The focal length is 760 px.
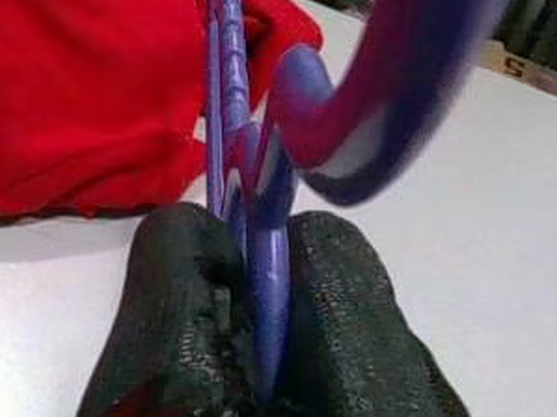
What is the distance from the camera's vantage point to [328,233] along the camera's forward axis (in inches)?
3.16

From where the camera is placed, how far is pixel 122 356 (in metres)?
0.065

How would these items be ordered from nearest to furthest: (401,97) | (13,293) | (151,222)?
(401,97), (151,222), (13,293)

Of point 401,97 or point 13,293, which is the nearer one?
point 401,97

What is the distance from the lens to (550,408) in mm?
298

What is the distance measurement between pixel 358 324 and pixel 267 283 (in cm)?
1.1

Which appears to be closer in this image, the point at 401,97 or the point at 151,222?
the point at 401,97

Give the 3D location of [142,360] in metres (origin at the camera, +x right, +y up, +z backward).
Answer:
(-0.012, -0.013, -0.063)

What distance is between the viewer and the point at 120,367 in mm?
64

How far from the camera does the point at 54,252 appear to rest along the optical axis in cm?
27.2

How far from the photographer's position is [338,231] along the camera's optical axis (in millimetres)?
81

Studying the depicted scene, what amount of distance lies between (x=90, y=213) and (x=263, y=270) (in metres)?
0.236

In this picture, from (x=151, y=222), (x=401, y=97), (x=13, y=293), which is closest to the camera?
(x=401, y=97)

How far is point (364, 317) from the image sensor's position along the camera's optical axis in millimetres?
70

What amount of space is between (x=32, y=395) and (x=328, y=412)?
0.174 m

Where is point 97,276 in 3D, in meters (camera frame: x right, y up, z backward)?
(-0.066, -0.025, -0.269)

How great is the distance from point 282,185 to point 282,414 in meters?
0.022

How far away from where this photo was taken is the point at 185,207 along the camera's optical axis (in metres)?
0.086

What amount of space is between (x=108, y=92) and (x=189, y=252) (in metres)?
0.245

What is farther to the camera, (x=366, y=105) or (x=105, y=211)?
(x=105, y=211)

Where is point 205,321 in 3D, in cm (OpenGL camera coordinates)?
(-0.7, -1.0, -6.7)

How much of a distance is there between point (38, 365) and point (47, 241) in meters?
0.065

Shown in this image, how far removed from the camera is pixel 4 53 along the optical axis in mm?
276
